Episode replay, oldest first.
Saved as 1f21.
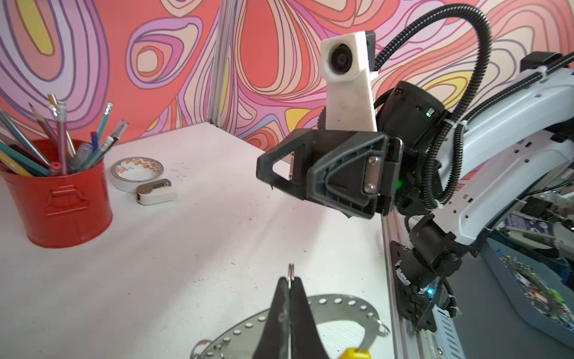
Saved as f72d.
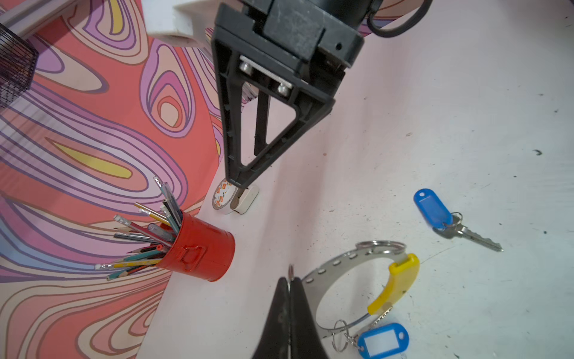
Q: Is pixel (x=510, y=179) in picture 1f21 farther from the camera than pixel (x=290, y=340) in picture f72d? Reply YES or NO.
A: YES.
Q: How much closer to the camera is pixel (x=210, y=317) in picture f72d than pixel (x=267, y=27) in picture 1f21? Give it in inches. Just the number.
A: 12.3
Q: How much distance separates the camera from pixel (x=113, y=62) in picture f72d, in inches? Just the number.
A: 19.4
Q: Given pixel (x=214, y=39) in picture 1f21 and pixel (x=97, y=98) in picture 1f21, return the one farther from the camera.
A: pixel (x=214, y=39) in picture 1f21
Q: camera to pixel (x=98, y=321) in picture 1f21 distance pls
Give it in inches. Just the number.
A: 9.4
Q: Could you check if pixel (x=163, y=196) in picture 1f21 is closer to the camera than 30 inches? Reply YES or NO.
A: YES.
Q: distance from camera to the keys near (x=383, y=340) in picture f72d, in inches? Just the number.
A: 7.6
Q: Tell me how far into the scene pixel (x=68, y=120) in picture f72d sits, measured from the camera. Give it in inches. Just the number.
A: 16.7
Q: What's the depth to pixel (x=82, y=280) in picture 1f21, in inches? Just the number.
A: 10.4
